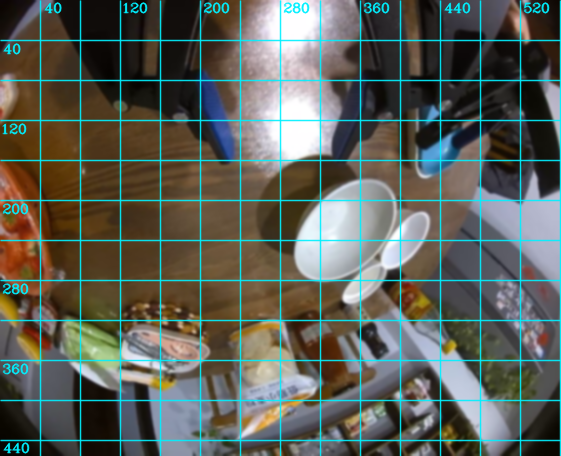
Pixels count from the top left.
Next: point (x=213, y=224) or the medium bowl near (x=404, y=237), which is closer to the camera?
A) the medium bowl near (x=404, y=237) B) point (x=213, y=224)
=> B)
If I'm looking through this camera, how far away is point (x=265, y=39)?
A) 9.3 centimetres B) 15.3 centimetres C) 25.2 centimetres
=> B)
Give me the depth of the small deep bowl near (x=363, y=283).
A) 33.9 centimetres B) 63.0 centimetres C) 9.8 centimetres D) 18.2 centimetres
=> A)
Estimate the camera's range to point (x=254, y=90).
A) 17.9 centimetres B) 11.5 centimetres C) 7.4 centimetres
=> A)
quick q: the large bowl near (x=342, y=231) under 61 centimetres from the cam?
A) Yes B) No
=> A)
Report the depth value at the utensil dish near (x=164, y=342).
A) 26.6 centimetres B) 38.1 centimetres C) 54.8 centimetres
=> A)
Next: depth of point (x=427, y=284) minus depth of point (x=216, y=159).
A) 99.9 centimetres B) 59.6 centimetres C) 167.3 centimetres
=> A)
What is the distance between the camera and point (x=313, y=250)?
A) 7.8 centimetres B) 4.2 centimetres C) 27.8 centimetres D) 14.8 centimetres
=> C)
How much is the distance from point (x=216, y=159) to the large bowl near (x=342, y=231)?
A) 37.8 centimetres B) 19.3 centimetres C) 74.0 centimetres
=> B)
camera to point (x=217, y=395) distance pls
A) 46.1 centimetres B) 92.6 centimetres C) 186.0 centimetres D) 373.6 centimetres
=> B)
